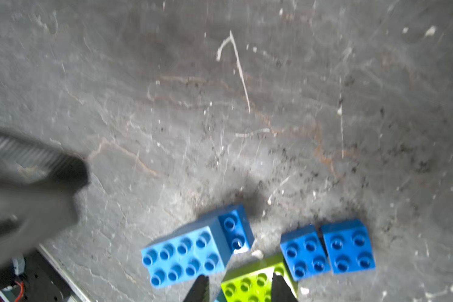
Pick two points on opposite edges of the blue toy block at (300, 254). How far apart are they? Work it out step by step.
True size ≈ 3.2 cm
Opposite edges: (285, 260), (322, 246)
Size in the image = √((322 − 285)² + (260 − 246)²) = 40 px
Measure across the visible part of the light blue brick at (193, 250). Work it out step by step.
True size ≈ 6.7 cm
Opposite edges: (144, 265), (226, 241)
Size in the image = √((226 − 144)² + (265 − 241)²) = 85 px
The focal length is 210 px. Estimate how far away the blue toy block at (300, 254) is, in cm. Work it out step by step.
Depth = focal length × true size ÷ size in the image = 210 × 3.2 ÷ 40 = 16.8 cm
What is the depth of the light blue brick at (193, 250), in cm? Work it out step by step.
Depth = focal length × true size ÷ size in the image = 210 × 6.7 ÷ 85 = 16.6 cm
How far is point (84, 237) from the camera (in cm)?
25.3
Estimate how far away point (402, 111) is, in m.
0.158
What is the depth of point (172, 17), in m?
0.199
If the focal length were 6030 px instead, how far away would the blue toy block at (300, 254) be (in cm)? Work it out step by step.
Depth = focal length × true size ÷ size in the image = 6030 × 3.2 ÷ 40 = 482.4 cm
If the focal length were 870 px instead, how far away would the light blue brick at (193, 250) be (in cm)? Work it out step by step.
Depth = focal length × true size ÷ size in the image = 870 × 6.7 ÷ 85 = 68.6 cm
